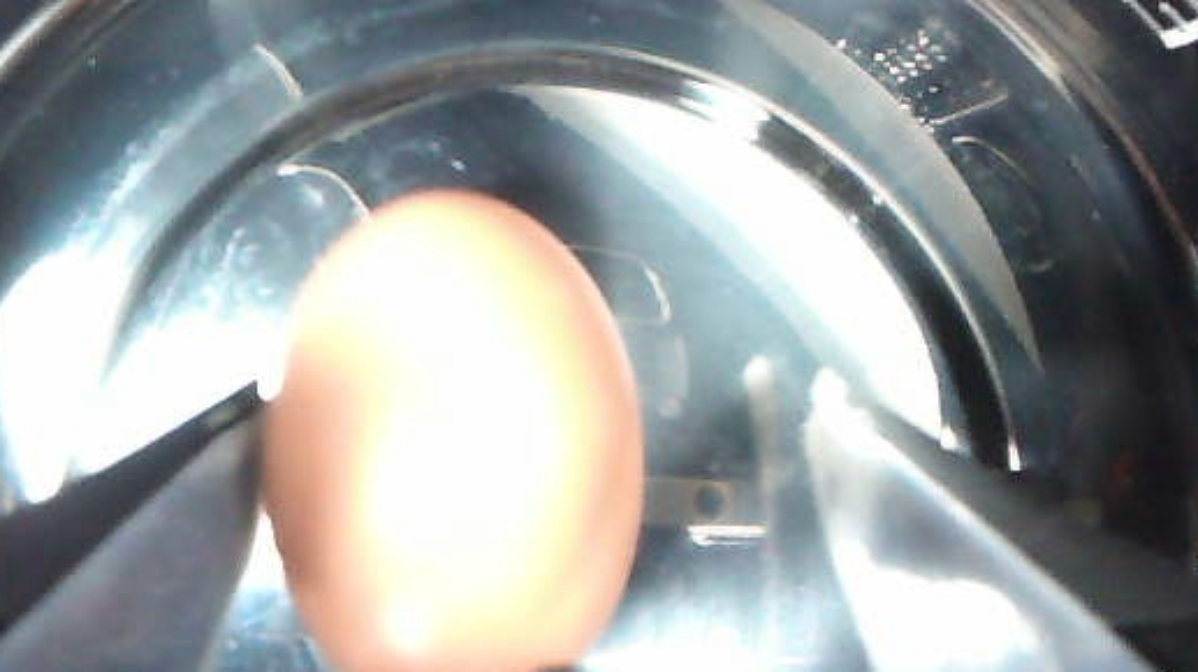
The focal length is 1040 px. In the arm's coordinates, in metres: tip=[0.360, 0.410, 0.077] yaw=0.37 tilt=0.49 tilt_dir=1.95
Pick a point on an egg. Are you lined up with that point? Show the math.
Egg: pixel (453, 448)
Spot straight below the gripper: (543, 402)
Offset right in the picture ~ -0.008 m
Offset up in the picture ~ -0.002 m
Picture right, in the arm's axes = (cos(yaw), sin(yaw)) = (cos(0.37), sin(0.37)) = (0.932, 0.362)
Picture up, in the arm's axes = (-sin(yaw), cos(yaw)) = (-0.362, 0.932)
Move = offset right * picture right + offset up * picture up = -0.008 * (0.932, 0.362) + (-0.002) * (-0.362, 0.932) = (-0.007, -0.005) m
New position = tip + move = (0.360, 0.410) + (-0.007, -0.005) = (0.353, 0.405) m
Length of the move = sqrt((-0.007)**2 + (-0.005)**2) = 0.009 m
Lined up (within 0.02 m)? 0.009 < 0.02, so yes
